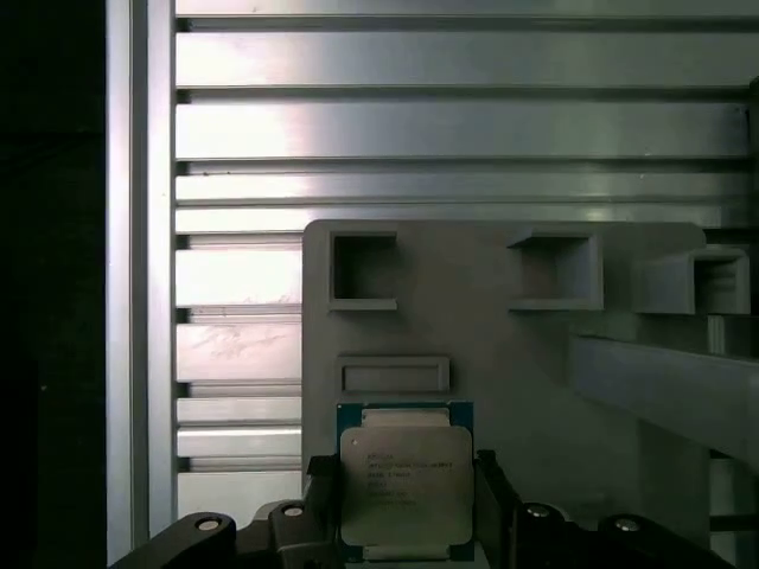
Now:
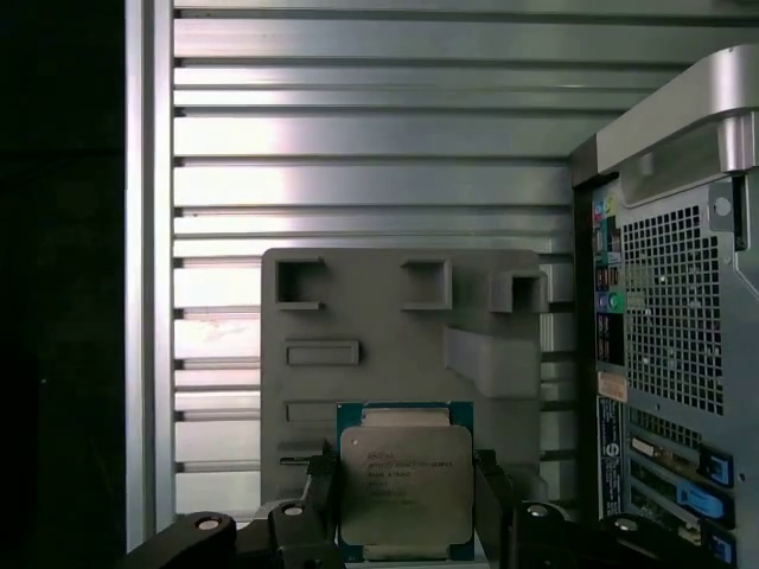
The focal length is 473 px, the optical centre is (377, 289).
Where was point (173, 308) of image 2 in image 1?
[175, 308]
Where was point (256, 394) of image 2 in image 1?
[295, 432]
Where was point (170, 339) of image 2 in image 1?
[170, 352]
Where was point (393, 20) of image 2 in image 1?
out of view
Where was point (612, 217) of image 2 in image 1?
out of view
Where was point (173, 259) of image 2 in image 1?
[175, 238]
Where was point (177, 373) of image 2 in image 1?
[180, 403]
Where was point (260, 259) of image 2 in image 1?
[299, 236]
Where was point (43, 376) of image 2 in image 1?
[43, 383]
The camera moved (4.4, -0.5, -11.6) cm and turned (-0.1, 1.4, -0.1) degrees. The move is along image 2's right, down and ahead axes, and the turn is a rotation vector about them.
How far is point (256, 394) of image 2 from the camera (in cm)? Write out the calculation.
Same point in image 1: (295, 432)
Lens distortion: small
Corrected for the turn = (295, 432) rotated by (0.1, -1.4, 0.1) degrees = (283, 432)
Disparity in y = 432 − 394 = 38 px
Pixels from centre = 432 − 289 = 143 px
Depth = (focal length × move down − pixels from centre × move ahead) / disparity = (473 × (-0.5) − 143 × (-11.6)) / 38 = (-236.5 − (-1658.8)) / 38 = 1422.3 / 38 = 37.4 cm
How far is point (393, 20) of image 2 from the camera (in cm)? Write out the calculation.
Same point in image 1: out of view, so can't triangulate
Depth ≈ 37.9 cm
